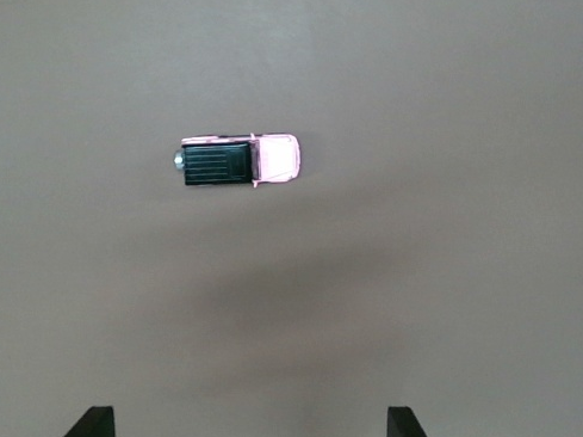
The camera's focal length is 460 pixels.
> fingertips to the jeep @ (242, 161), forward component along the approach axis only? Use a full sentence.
Depth-wise, along the approach, the jeep @ (242, 161) lies in front of the fingers by 32.8 centimeters.
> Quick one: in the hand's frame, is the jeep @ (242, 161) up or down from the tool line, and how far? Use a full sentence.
For the arm to point straight at the jeep @ (242, 161), its up/down shift in gripper coordinates is 11.4 centimeters up.
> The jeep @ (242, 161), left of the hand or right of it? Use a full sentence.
Measured against the claw, the jeep @ (242, 161) lies left.
